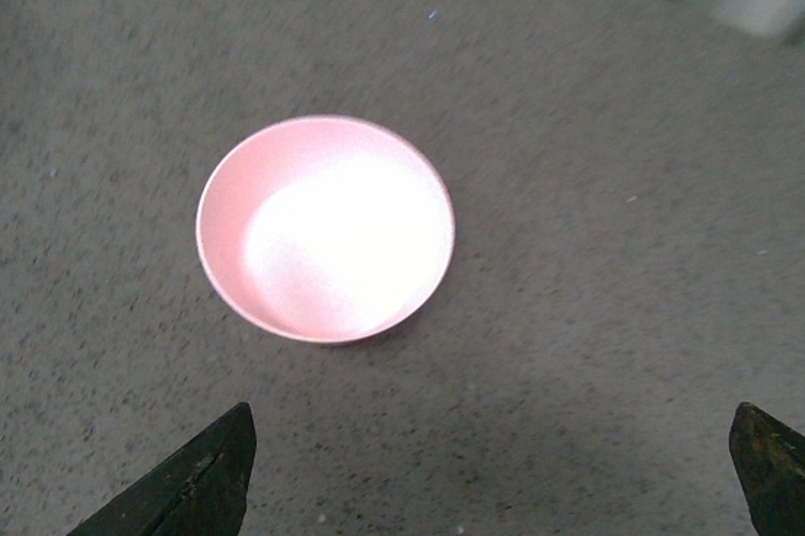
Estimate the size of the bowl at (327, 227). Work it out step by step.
Real size ≈ 12.1 cm
Edges: (196, 229), (454, 229)
Apparent size = 454 - 196 = 258 px
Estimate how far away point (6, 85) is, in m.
0.323
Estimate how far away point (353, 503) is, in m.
0.276
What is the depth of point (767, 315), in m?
0.356
